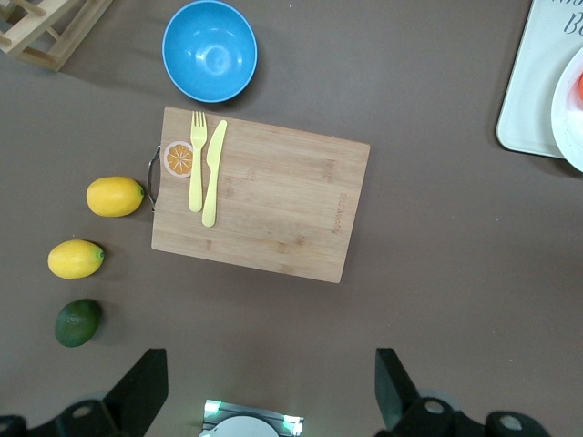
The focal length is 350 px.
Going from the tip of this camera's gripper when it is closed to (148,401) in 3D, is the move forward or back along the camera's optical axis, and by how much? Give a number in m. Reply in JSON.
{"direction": "back", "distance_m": 0.032}

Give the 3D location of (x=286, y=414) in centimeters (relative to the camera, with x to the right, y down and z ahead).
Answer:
(-1.5, 37.2, 67.8)

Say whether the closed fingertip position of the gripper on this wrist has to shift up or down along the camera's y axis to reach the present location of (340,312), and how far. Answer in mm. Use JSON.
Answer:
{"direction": "down", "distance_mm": 99}

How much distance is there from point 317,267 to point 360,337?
159 mm

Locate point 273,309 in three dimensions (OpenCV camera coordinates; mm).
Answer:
(-37, 157, 631)

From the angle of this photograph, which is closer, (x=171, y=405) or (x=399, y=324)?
(x=399, y=324)

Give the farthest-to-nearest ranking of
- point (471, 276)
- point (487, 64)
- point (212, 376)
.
1. point (212, 376)
2. point (471, 276)
3. point (487, 64)

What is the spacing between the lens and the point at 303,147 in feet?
1.837

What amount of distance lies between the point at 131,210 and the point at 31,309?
0.971 feet

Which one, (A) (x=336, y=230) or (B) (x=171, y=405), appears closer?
(A) (x=336, y=230)

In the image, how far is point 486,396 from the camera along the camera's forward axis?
25.94 inches

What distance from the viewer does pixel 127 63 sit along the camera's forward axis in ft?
1.809

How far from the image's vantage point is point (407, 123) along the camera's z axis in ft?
1.840

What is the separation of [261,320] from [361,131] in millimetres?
369

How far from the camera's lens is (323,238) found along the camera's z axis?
1.936ft

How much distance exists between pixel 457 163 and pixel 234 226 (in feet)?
1.246

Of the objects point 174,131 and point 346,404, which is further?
point 346,404

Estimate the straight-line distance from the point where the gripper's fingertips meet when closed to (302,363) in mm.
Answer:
529

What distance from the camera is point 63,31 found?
542 mm

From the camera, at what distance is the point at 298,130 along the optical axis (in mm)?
556

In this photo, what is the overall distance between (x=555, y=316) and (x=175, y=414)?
28.74 inches

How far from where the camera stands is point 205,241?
597 mm

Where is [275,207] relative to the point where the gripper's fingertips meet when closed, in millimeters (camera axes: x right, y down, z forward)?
(-21, -87, 417)

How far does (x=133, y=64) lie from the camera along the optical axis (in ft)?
1.810

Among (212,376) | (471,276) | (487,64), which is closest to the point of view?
(487,64)

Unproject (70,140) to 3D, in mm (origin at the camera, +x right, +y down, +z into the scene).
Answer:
(-370, -135, 578)

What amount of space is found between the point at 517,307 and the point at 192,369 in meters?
0.602
